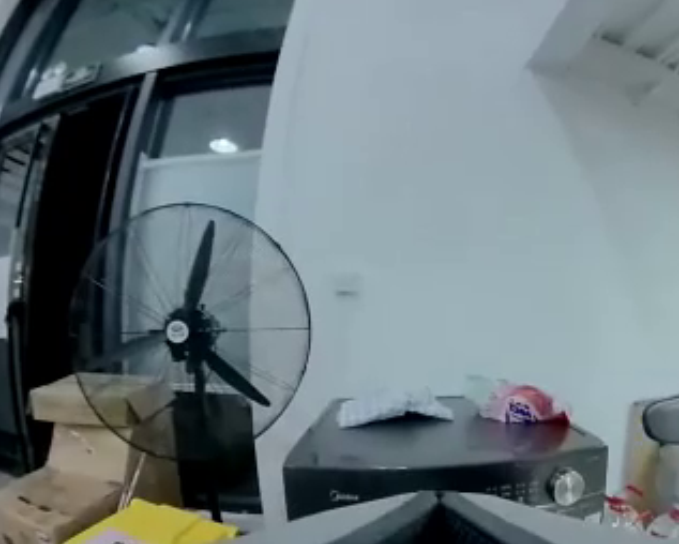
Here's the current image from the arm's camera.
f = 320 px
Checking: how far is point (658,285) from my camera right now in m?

~1.12m.

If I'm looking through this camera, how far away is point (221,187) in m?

~1.80m.

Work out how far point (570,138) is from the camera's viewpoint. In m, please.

~1.31m.

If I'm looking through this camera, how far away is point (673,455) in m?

~0.83m.

